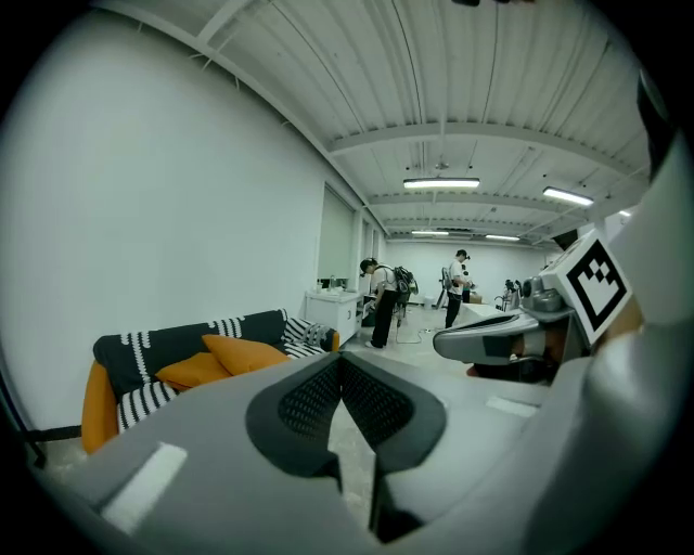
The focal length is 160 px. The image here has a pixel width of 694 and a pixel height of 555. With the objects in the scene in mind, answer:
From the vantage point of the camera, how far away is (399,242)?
16.597 ft

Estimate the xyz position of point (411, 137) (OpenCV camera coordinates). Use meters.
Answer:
(0.721, -1.561, 1.409)

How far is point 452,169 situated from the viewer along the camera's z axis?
2056 mm

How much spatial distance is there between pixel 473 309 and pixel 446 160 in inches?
104.85

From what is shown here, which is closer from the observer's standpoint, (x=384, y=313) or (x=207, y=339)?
(x=207, y=339)

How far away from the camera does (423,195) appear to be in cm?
300.7

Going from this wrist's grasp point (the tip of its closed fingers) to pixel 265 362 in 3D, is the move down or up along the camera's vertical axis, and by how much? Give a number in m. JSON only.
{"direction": "down", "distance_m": 0.342}

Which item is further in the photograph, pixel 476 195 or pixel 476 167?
pixel 476 195

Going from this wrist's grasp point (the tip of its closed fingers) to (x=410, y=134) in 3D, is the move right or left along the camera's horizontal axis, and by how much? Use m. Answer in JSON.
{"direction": "right", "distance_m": 0.703}

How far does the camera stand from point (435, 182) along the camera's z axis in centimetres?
200.8

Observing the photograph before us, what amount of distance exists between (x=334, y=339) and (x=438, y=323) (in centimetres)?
311.1

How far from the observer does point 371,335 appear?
272.8cm

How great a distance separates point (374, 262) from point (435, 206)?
2494 millimetres

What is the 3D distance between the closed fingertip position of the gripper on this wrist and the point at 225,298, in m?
1.372

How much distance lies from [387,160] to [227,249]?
97.35 inches

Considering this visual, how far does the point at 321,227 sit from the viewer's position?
2446mm

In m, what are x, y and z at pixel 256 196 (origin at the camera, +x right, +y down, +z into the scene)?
(-0.801, -0.729, 1.272)

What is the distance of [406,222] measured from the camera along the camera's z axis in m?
4.510

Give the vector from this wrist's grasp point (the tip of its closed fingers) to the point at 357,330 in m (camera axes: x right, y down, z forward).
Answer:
(0.167, 0.770, 2.406)

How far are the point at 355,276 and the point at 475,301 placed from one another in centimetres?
396.7

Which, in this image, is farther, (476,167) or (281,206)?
(476,167)

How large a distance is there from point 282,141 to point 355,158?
1.190m

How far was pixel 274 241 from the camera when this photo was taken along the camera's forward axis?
152.1 cm

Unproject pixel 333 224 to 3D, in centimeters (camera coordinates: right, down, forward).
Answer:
(-22.4, -93.5, 279.2)

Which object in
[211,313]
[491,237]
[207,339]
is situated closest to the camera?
[207,339]

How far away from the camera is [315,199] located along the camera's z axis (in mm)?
2040

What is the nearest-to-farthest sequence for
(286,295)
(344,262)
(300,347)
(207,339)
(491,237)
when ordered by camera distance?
(207,339)
(300,347)
(286,295)
(344,262)
(491,237)
